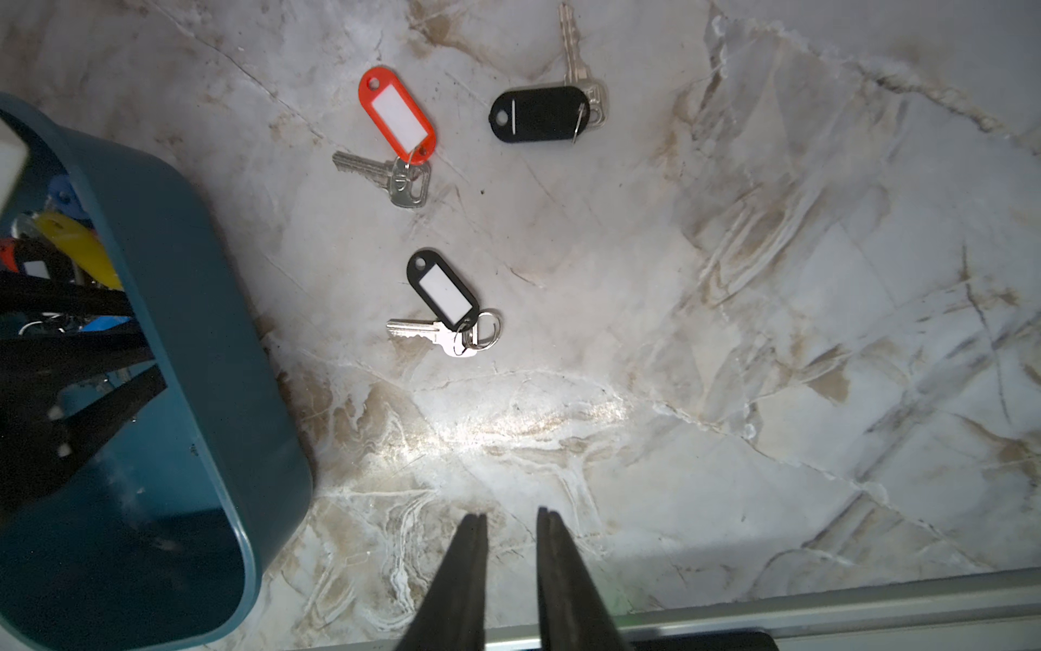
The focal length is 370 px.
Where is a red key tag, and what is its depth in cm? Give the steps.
Position in the image: (385, 98)
Edge pixels: (379, 128), (414, 103)
Span in pixels = √((414 − 379)² + (128 − 103)²) = 43 px
Real span ≈ 2.2 cm
Distance from the camera = focal length × real span / span in pixels = 370 × 2.2 / 43 = 18.9 cm
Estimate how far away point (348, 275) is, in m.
0.21
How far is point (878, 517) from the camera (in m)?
0.20
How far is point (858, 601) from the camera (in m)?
0.22
